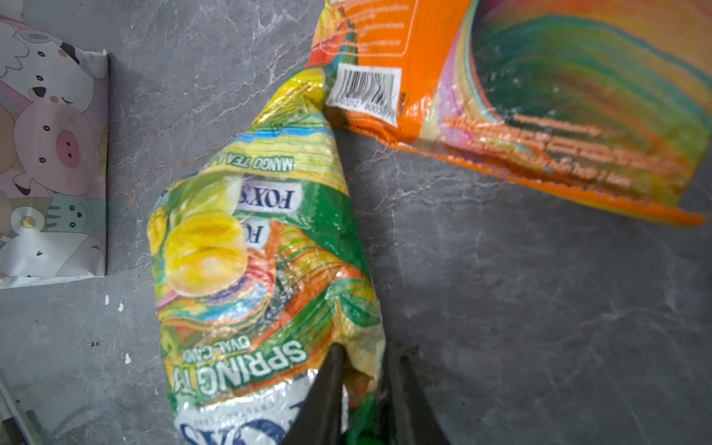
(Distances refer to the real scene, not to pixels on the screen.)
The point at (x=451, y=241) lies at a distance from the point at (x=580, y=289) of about 3.8 cm.
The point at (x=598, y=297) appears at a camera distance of 7.3 cm.
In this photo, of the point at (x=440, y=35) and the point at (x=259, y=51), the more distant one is the point at (x=259, y=51).
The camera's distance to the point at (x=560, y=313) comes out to 7.7 cm.
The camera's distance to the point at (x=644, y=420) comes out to 6.8 cm.
